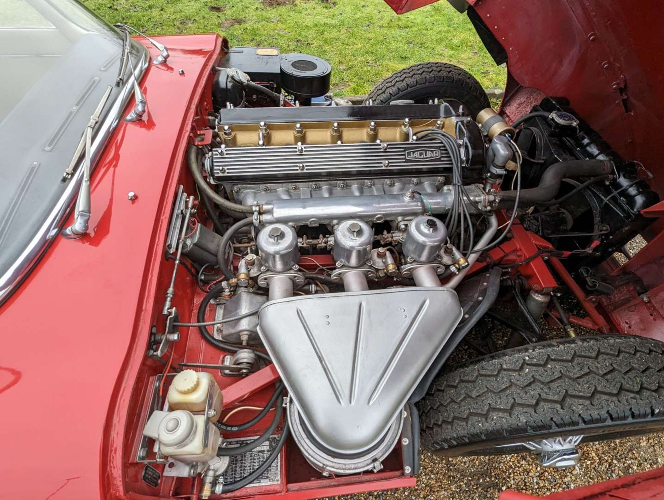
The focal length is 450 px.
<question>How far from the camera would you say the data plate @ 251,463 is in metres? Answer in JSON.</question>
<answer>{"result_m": 0.900}</answer>
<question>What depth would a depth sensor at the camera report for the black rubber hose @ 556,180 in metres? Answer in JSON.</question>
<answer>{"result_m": 1.185}</answer>
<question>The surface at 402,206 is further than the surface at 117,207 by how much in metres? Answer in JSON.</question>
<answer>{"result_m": 0.166}</answer>
